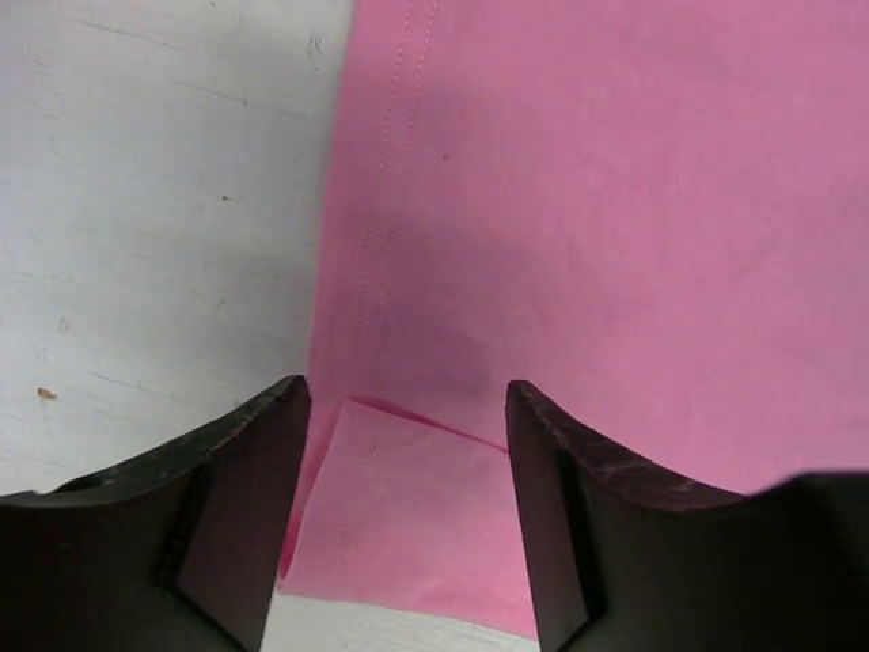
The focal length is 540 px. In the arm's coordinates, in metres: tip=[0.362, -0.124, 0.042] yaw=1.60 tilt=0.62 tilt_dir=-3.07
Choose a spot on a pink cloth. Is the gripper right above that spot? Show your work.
Pink cloth: at (599, 200)
Going straight down, the gripper lands at: (411, 360)
Error right in the image ~ 0.056 m
Error up in the image ~ 0.051 m
Image right, in the arm's axes = (cos(yaw), sin(yaw)) = (cos(1.60), sin(1.60)) = (-0.029, 1.000)
Image up, in the arm's axes = (-sin(yaw), cos(yaw)) = (-1.000, -0.029)
Move = error right * image right + error up * image up = 0.056 * (-0.029, 1.000) + 0.051 * (-1.000, -0.029) = (-0.053, 0.055) m
New position = tip + move = (0.362, -0.124) + (-0.053, 0.055) = (0.309, -0.069) m
Distance to move = sqrt((-0.053)**2 + 0.055**2) = 0.076 m
Lined up (within 0.02 m)? 0.076 >= 0.02, so no
